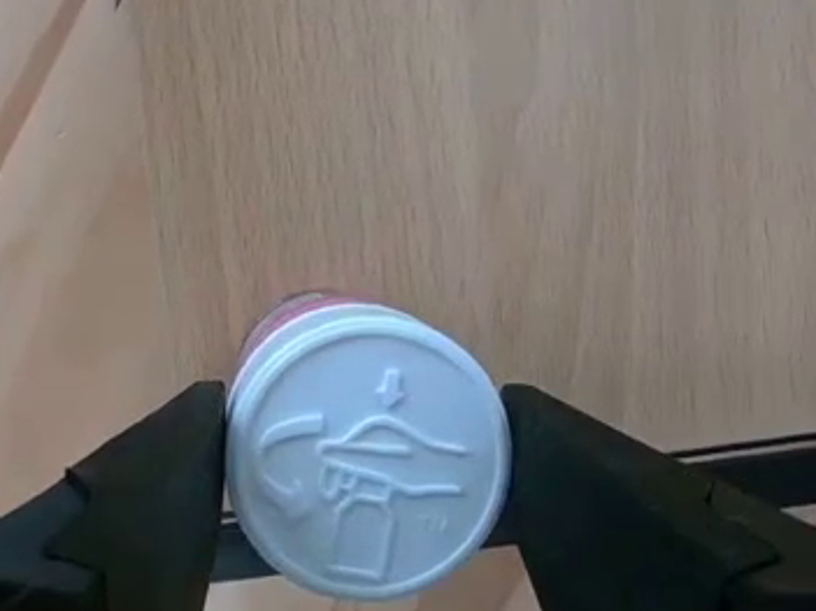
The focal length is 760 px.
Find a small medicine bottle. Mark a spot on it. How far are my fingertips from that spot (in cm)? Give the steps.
Where the fingertips would meet: pixel (377, 421), depth ≈ 11.0 cm
Small medicine bottle: pixel (366, 463), depth ≈ 9.3 cm
Forward = object depth - fingertip depth = 9.3 - 11.0 = -1.7 cm
Right of the fingertips ≈ -0.3 cm
Down from the fingertips ≈ 0.2 cm
Total distance = √(forward² + right² + down²) = √((-1.7)² + (-0.3)² + 0.2²) = 1.7 cm
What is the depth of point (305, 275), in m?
0.181
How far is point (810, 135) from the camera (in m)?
0.186
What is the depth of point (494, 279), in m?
0.185
